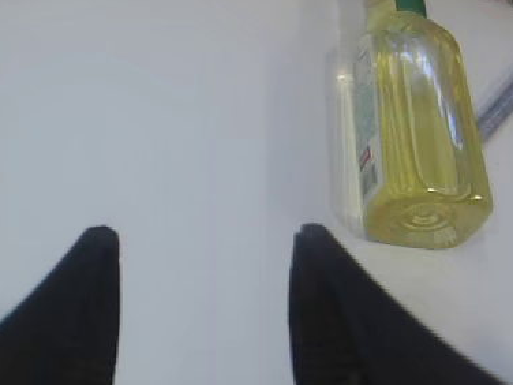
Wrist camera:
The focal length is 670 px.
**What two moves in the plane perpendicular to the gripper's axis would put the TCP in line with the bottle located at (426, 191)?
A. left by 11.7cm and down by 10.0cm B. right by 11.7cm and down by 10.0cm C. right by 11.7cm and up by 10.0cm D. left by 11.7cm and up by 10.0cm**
B

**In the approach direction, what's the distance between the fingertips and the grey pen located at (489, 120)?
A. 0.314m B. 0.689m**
A

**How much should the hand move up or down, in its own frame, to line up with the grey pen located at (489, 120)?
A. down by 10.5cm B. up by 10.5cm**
A

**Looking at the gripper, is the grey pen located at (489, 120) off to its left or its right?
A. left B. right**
B

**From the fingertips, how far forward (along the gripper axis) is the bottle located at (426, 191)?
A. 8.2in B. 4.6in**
A

